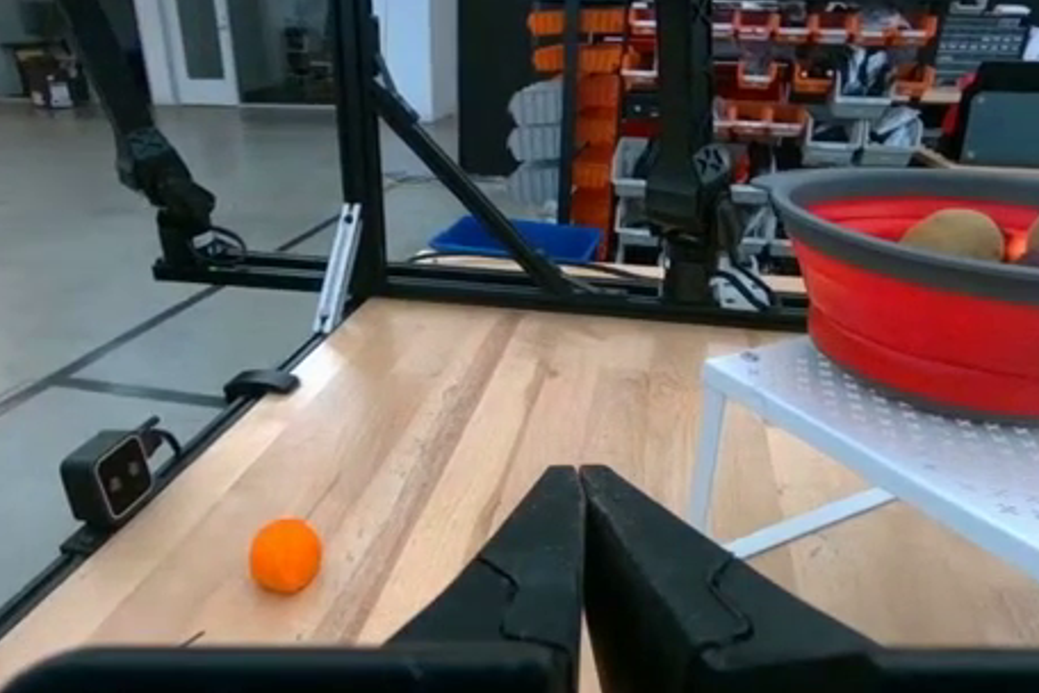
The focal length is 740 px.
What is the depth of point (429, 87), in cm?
543.3
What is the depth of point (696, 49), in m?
0.664
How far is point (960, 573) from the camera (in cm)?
43.9
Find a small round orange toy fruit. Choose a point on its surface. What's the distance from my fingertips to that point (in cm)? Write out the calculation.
Where the fingertips would meet: at (573, 492), depth ≈ 10.9 cm
Small round orange toy fruit: at (288, 543), depth ≈ 41.8 cm
Forward = object depth - fingertip depth = 41.8 - 10.9 = 30.9 cm
Right of the fingertips ≈ -13.2 cm
Down from the fingertips ≈ 8.2 cm
Total distance = √(forward² + right² + down²) = √(30.9² + (-13.2)² + 8.2²) = 34.6 cm
